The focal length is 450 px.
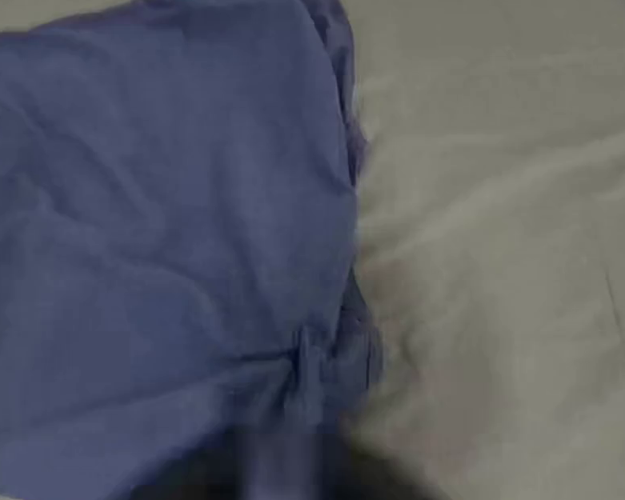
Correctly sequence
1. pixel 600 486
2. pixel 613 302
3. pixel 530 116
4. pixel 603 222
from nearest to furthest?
pixel 600 486 → pixel 613 302 → pixel 603 222 → pixel 530 116

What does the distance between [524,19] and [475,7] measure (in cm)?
5.1

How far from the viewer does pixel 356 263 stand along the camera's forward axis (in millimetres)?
258

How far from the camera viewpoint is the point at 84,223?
0.874 ft

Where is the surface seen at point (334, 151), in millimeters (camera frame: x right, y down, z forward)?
(14, -62, 283)

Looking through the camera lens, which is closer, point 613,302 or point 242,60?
point 613,302

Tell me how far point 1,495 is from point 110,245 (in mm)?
164

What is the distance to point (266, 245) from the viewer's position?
25.1 cm

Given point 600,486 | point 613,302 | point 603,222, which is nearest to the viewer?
point 600,486

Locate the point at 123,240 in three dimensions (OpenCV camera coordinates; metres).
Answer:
(-0.115, -0.005, 0.261)

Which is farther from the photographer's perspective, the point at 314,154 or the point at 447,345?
the point at 314,154

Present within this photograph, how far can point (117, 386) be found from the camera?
0.212 metres

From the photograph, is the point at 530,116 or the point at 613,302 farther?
the point at 530,116

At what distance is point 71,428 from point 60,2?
537 mm

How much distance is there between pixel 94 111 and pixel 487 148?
0.301 meters

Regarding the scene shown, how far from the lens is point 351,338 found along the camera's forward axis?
22.1 centimetres

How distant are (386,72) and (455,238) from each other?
16.0 cm

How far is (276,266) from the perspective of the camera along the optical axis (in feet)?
0.800

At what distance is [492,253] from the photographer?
0.258m

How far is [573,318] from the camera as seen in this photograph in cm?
23.4

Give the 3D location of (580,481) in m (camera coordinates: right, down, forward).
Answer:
(0.138, 0.118, 0.188)

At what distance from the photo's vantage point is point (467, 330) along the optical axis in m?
0.235

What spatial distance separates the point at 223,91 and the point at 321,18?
0.400 ft
